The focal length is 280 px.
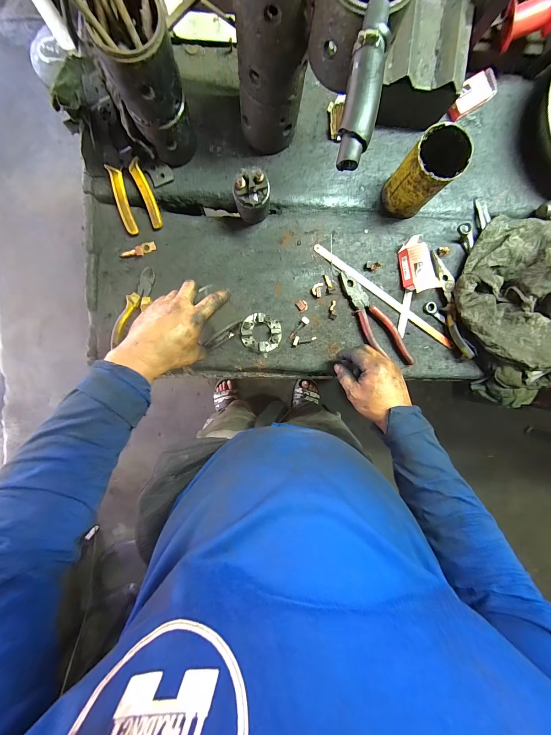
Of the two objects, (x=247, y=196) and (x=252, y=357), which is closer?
(x=247, y=196)

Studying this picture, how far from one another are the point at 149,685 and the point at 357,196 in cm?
60.2

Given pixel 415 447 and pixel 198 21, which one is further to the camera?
pixel 198 21

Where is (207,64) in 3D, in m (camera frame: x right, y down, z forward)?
(-0.110, -0.492, 0.451)

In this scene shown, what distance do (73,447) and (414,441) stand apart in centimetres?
40.2

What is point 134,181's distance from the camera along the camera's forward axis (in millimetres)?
450

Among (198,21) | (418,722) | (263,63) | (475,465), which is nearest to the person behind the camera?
(418,722)

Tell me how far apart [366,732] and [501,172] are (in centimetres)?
71.8

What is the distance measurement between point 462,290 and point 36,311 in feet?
5.372

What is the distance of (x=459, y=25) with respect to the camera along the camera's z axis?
0.381m

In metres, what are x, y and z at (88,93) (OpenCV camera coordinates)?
(-0.286, -0.420, 0.425)

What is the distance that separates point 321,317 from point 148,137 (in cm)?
37.6

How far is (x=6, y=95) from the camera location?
1.299m

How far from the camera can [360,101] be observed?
0.788 ft

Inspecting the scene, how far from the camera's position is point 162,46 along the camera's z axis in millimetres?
303

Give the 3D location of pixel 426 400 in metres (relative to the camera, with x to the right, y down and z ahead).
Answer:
(0.768, 0.169, 1.415)

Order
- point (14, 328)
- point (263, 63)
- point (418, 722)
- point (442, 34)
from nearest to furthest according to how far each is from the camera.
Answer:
point (418, 722) → point (263, 63) → point (442, 34) → point (14, 328)

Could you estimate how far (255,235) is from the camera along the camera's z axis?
1.579ft

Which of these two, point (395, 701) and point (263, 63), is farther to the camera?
point (263, 63)

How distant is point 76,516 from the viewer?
27.3cm

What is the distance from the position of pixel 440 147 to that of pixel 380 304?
22.7 centimetres

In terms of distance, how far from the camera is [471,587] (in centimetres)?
30.5

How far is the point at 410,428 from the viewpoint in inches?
14.89
